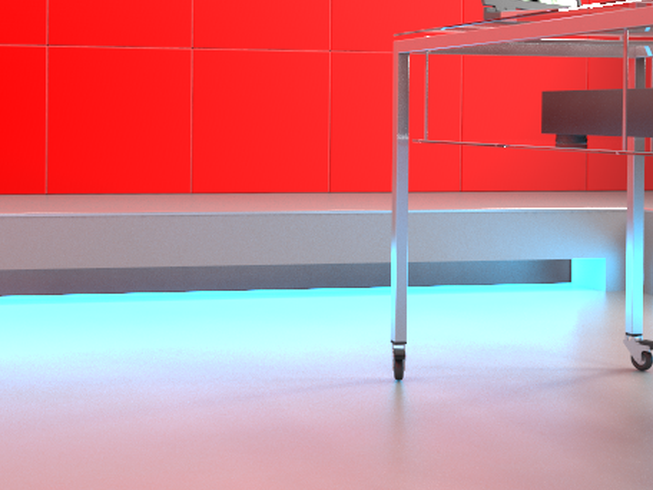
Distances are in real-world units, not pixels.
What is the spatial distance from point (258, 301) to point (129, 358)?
0.91 meters

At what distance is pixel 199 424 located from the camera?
218cm

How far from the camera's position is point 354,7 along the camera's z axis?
4.48 m

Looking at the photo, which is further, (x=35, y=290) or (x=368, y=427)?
(x=35, y=290)

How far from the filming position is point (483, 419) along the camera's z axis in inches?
90.4

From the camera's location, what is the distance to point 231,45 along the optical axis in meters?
4.34

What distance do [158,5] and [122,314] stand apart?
1.36m

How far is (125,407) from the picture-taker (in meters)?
2.28

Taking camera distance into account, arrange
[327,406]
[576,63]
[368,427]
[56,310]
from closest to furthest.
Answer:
[368,427] < [327,406] < [56,310] < [576,63]

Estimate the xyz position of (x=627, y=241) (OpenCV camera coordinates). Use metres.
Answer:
(0.62, -0.01, 2.77)

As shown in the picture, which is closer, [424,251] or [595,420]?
[595,420]

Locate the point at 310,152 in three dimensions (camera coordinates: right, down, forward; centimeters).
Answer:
(-6, -32, 448)

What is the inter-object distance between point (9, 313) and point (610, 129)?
1771 millimetres

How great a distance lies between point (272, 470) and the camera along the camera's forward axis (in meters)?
1.92

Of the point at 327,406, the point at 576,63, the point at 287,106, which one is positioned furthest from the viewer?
the point at 576,63

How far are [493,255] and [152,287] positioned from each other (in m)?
1.01

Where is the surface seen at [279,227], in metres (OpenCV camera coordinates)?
(-0.13, -0.05, 3.63)

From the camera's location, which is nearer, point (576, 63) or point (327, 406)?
point (327, 406)

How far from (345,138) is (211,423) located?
2.43 meters

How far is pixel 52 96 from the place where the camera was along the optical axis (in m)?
4.15

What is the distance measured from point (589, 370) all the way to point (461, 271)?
1302 mm

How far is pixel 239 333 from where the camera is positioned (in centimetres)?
309

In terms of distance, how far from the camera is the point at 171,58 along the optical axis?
4.28 meters
